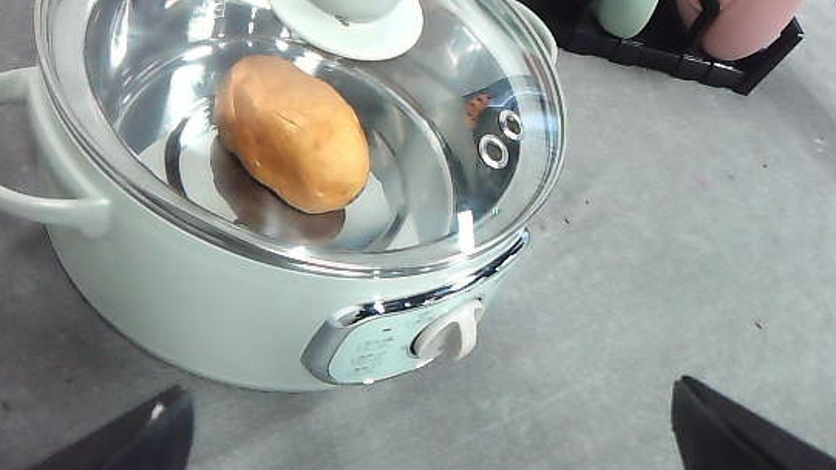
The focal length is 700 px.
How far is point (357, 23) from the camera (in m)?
0.295
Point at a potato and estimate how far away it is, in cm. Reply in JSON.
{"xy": [288, 124], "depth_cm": 35.0}
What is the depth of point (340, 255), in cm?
26.8
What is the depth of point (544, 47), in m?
0.429
